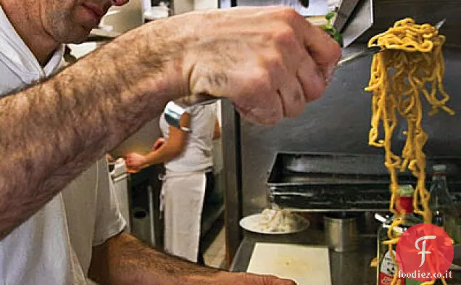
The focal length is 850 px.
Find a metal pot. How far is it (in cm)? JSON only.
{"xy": [341, 231], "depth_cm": 295.0}
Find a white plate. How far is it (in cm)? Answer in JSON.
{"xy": [257, 218], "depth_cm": 330.8}
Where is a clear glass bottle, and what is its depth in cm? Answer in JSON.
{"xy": [443, 204], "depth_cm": 262.2}
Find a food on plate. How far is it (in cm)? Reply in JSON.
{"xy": [279, 221], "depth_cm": 317.3}
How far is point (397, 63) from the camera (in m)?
2.28
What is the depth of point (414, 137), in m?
2.31
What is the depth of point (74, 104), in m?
1.64
